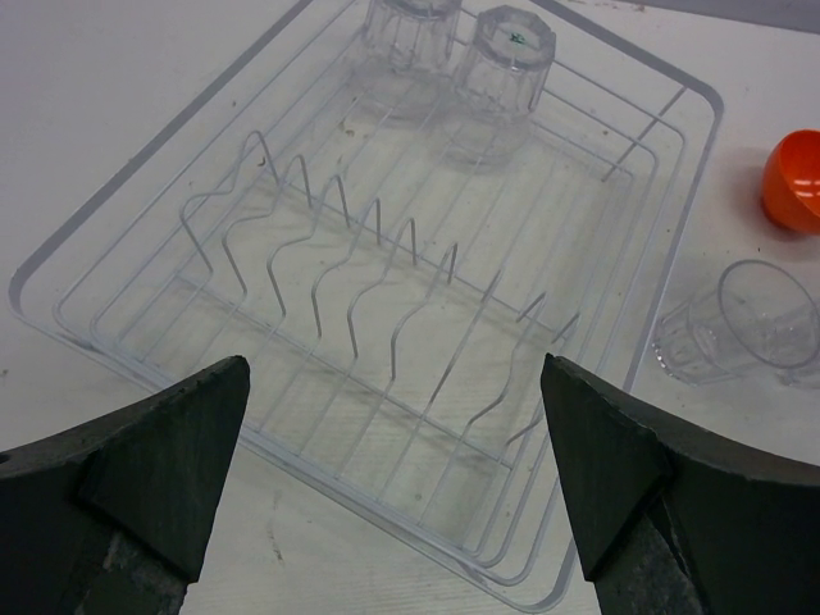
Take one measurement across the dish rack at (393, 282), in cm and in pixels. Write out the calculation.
Actual span ~ 43.6 cm
Edge pixels: (194, 102), (638, 363)
Span in pixels = sqrt((638 - 194)**2 + (363 - 102)**2) = 515 px
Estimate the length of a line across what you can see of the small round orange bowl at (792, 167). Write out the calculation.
Actual span ~ 9.4 cm
Edge pixels: (791, 133), (791, 229)
Span in pixels = 229 - 133 = 96 px
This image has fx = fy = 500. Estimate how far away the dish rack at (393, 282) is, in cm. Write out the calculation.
Depth = focal length * actual span / span in pixels = 500 * 43.6 / 515 = 42.3 cm
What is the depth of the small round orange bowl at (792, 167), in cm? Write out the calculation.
Depth = focal length * actual span / span in pixels = 500 * 9.4 / 96 = 49.0 cm
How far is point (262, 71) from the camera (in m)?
0.454
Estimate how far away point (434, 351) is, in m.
0.385
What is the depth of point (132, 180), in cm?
39.1
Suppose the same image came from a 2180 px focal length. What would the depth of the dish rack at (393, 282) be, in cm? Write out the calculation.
Depth = focal length * actual span / span in pixels = 2180 * 43.6 / 515 = 184.6 cm
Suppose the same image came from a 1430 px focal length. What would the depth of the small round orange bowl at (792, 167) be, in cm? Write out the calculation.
Depth = focal length * actual span / span in pixels = 1430 * 9.4 / 96 = 140.0 cm
